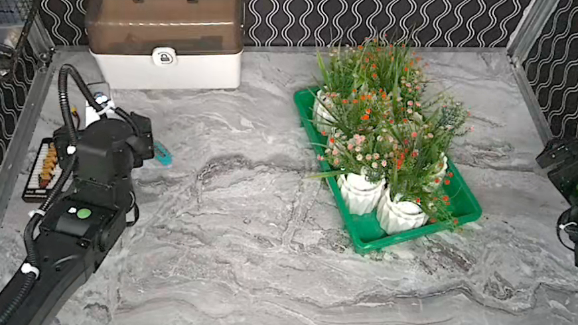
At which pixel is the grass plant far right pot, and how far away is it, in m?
(413, 192), 0.882 m
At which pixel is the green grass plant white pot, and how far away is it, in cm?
(343, 77), 100.5 cm
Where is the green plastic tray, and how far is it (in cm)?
(459, 198), 90.4 cm
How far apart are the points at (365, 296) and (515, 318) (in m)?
0.25
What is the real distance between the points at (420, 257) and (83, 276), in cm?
61.1
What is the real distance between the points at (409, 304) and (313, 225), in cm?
21.2
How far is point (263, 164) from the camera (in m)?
1.02
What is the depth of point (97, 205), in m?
0.62
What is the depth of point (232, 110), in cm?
111.4
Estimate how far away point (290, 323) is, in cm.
83.5
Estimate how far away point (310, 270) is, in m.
0.89
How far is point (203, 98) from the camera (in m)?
1.13
